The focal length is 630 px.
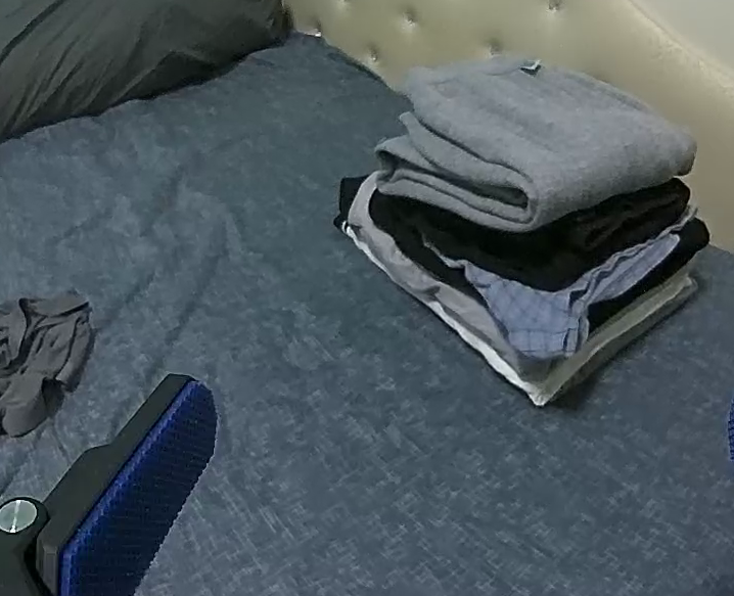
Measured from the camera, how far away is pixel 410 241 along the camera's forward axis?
0.66 metres

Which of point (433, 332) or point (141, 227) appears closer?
point (433, 332)

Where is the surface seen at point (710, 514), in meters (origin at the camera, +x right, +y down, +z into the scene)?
(0.286, 0.201, 0.467)

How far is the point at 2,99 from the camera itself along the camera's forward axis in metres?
0.93

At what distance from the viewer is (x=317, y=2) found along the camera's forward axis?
3.954 ft

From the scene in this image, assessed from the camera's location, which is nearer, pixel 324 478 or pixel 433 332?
pixel 324 478

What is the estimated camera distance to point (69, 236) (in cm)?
80.8

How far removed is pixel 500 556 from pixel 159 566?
0.907 feet

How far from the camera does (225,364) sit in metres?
0.66

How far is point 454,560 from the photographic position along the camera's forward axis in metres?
0.47

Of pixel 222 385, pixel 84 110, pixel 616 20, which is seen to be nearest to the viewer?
pixel 222 385

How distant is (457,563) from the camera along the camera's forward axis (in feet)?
1.55

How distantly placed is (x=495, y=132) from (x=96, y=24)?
862mm

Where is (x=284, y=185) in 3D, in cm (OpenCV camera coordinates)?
(-12.3, -16.2, 91.5)

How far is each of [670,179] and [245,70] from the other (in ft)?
2.95

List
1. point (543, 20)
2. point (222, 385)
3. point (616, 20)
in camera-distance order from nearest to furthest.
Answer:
1. point (222, 385)
2. point (616, 20)
3. point (543, 20)

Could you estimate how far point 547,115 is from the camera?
517 millimetres

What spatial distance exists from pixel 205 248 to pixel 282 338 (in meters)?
0.20

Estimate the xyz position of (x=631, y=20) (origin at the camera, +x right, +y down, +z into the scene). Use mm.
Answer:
(334, -350, 696)

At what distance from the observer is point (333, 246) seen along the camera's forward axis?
2.657 ft

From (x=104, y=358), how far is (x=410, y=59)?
2.399 feet

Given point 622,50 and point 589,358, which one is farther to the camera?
point 622,50

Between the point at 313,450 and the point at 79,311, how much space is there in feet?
1.07
